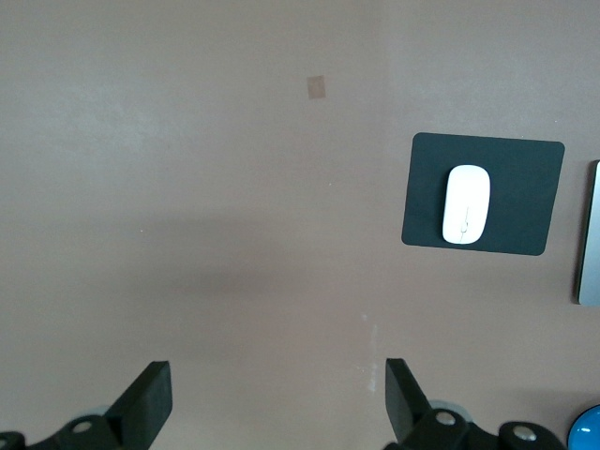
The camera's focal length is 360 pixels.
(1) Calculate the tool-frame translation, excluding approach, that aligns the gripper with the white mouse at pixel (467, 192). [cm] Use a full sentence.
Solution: In the gripper frame, pointing the fingers straight at the white mouse at pixel (467, 192) calls for a shift of 23.5 cm right and 8.3 cm up.
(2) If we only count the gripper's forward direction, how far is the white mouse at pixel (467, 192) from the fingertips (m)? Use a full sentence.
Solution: Only counting the approach direction, the white mouse at pixel (467, 192) is forward of the fingertip plane by 0.341 m.
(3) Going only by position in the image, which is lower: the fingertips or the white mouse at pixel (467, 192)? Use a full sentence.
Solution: In the image, the fingertips appear lower than the white mouse at pixel (467, 192).
